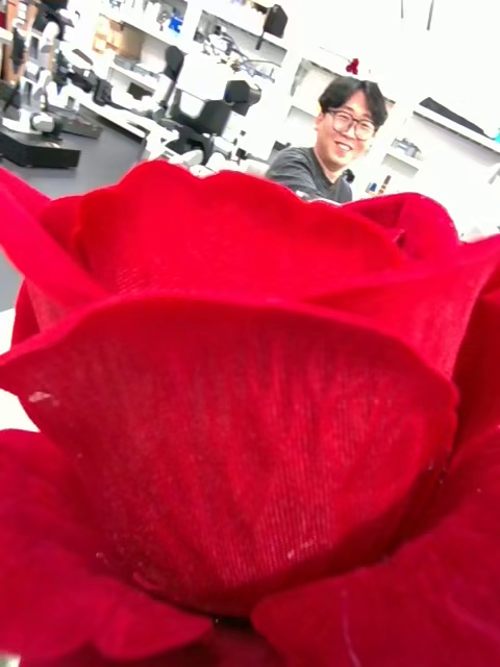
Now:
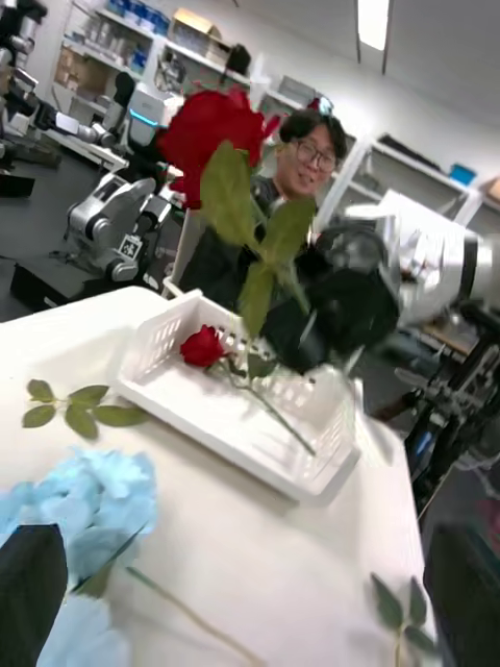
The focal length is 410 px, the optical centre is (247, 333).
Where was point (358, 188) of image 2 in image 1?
[397, 154]
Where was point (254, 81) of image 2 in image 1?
[291, 45]
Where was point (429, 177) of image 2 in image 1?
[473, 141]
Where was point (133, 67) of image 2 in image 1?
[169, 32]
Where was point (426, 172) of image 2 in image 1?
[470, 136]
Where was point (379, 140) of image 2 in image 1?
[421, 103]
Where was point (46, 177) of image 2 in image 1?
[89, 149]
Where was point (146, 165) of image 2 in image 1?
[194, 137]
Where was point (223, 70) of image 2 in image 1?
[260, 33]
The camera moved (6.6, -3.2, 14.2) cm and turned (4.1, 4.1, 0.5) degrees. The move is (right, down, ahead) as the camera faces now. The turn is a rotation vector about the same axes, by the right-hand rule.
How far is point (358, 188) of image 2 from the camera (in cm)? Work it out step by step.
In image 1: (397, 154)
Lens distortion: small
Without the rotation = (397, 154) rotated by (-4.1, -4.1, -0.5) degrees = (360, 190)
Shift in x = 360 - 358 = 2 px, too small to triangulate
Estimated depth ≈ 508.1 cm
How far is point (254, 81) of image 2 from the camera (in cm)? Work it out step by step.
In image 1: (291, 45)
Lens distortion: too large to triangulate
Estimated depth ≈ 521.2 cm
